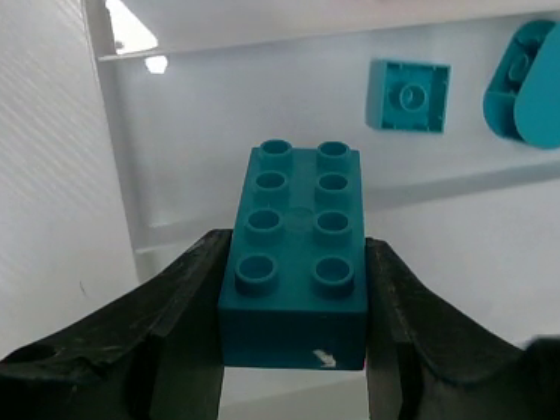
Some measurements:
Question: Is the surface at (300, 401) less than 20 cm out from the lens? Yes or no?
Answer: No

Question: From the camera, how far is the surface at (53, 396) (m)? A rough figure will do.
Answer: It's 0.05 m away.

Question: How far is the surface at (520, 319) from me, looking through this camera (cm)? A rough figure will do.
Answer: About 32 cm.

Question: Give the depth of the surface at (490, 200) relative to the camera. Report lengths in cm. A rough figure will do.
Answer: Approximately 30 cm.

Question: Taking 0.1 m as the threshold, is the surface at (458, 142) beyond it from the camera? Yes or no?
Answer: Yes

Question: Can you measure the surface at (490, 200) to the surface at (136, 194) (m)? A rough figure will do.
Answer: Roughly 0.18 m.

